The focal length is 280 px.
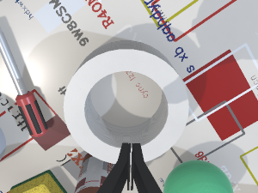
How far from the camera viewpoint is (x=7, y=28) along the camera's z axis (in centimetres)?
27.5

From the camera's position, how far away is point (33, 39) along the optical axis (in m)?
0.278

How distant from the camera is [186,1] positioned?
0.268 meters

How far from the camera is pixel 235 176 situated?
0.335 metres

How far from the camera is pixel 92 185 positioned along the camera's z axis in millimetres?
255

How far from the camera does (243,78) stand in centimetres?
29.4

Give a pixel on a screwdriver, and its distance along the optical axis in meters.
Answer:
[24,95], 0.280 meters
